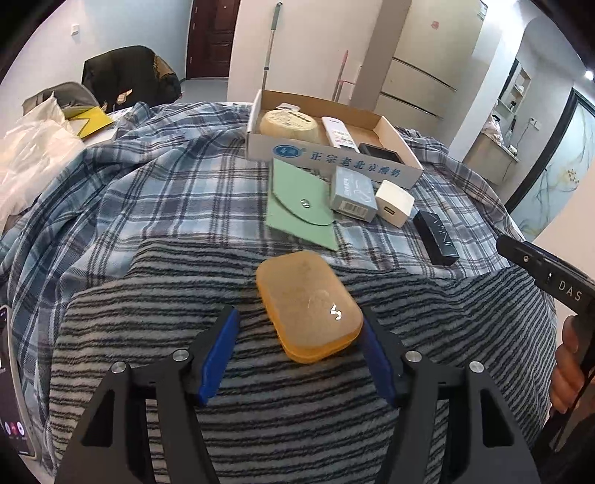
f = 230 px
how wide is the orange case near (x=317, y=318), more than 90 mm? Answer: No.
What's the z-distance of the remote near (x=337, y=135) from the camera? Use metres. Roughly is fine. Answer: 0.31 m.
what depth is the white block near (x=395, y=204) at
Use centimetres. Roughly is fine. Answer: 23 cm.
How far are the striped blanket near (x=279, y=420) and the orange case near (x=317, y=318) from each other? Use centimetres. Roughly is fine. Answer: 5 cm.
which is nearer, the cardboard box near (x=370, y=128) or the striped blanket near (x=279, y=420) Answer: The striped blanket.
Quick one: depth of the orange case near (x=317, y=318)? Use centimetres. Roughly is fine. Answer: 10 cm.
